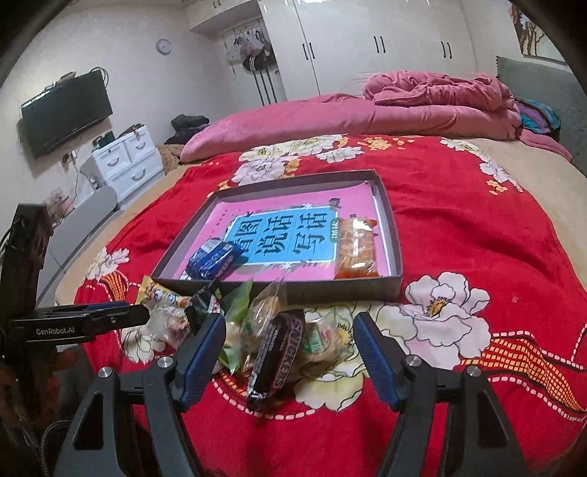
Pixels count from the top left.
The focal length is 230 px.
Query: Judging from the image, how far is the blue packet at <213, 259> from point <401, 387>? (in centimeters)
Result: 24.8 centimeters
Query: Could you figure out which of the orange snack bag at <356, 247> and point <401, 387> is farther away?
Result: The orange snack bag at <356, 247> is the more distant one.
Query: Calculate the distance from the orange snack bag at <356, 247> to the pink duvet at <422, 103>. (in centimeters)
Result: Around 70.9 centimeters, point to point.
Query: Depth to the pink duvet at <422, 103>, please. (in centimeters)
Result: 53.2 centimeters, roughly.
